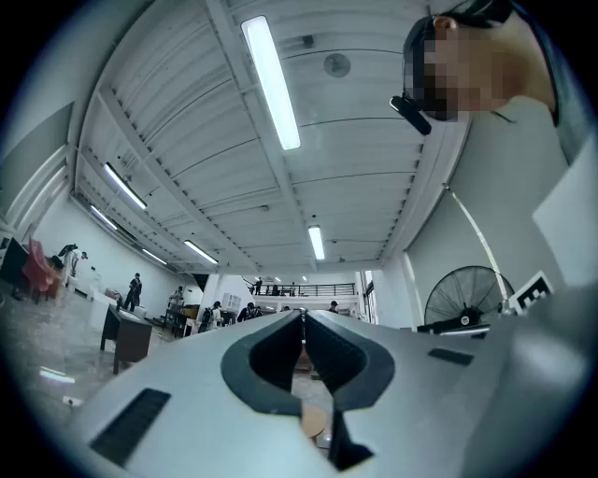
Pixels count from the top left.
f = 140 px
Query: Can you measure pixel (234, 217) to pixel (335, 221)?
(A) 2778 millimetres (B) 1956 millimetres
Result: B
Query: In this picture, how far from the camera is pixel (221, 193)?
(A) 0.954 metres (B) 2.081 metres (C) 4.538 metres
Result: B
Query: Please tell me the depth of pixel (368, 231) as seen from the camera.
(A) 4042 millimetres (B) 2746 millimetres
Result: B
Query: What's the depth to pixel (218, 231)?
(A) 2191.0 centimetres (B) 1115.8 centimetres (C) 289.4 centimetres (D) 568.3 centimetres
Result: C
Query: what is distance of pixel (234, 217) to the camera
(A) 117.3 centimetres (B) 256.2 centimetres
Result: B
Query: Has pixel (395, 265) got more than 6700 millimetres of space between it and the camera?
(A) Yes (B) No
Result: B
